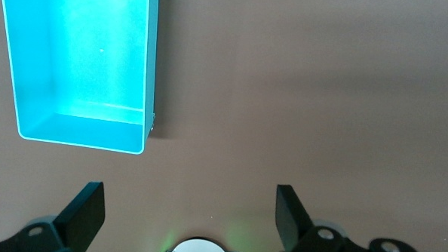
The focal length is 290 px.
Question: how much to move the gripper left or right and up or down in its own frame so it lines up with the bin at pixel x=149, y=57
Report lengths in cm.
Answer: left: 9.7, up: 9.0

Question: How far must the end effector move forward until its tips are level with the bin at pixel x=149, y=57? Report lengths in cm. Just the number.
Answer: 37.4

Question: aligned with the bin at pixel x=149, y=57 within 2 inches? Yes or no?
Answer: no

